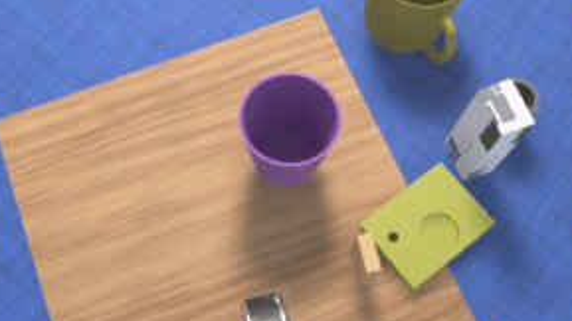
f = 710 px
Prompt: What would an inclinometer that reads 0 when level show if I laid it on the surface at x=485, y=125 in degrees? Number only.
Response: 89

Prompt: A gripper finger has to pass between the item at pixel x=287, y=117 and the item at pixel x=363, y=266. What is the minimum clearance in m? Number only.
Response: 0.07

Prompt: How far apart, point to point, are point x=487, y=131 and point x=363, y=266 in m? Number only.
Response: 0.15

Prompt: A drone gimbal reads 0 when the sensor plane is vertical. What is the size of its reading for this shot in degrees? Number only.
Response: 69

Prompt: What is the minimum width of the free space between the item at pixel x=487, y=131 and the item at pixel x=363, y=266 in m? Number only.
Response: 0.12

